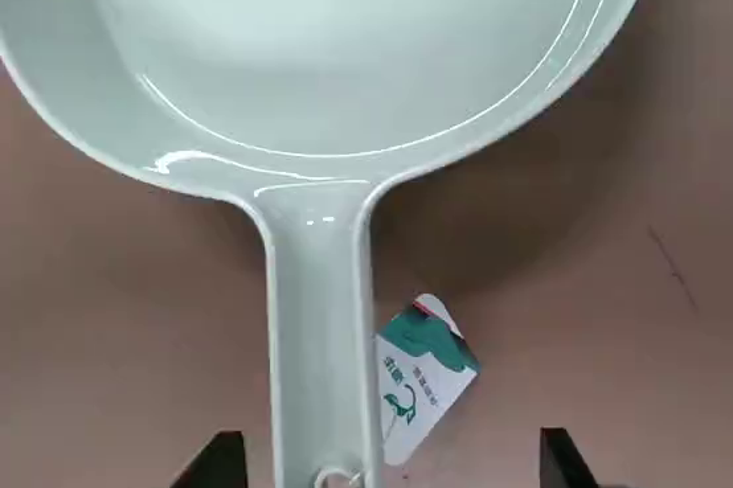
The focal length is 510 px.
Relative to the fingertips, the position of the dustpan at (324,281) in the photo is higher.
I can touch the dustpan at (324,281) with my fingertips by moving 2cm to the left, 5cm up and 0cm back.
